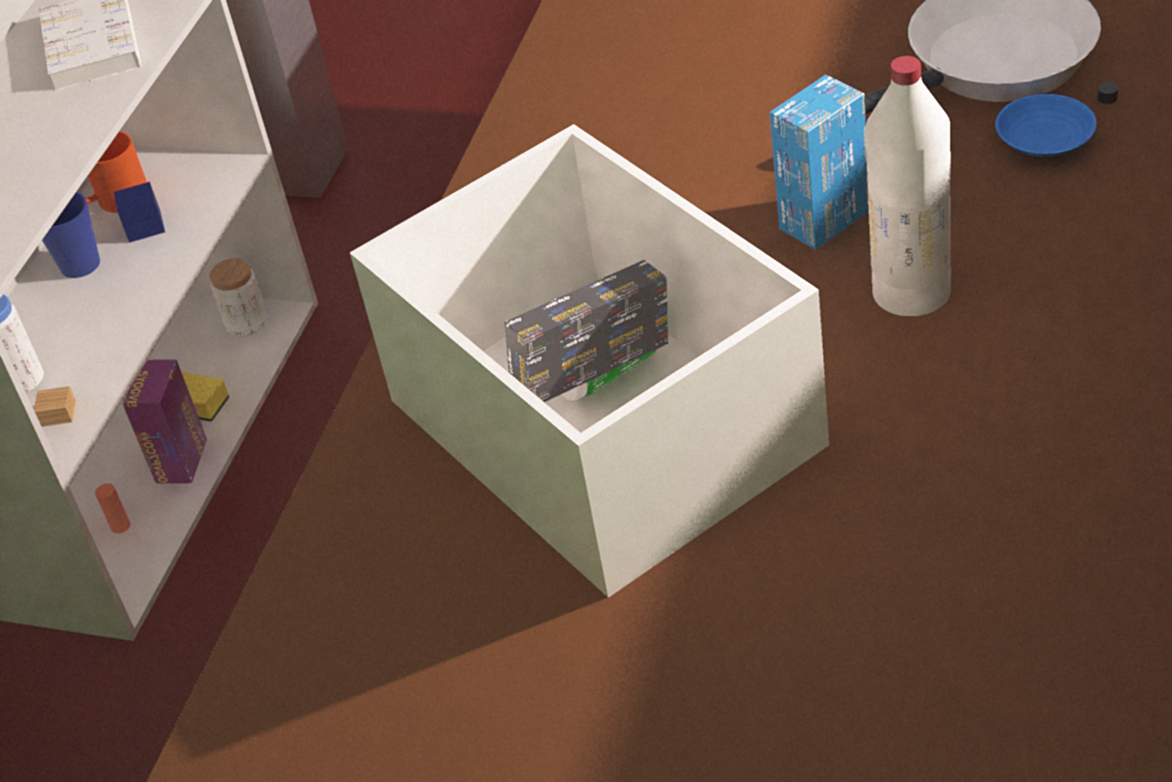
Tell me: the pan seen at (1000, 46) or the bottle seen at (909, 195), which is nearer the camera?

the bottle

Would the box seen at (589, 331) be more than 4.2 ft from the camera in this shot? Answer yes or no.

yes

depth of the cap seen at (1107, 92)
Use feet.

Estimated at 8.0 ft.

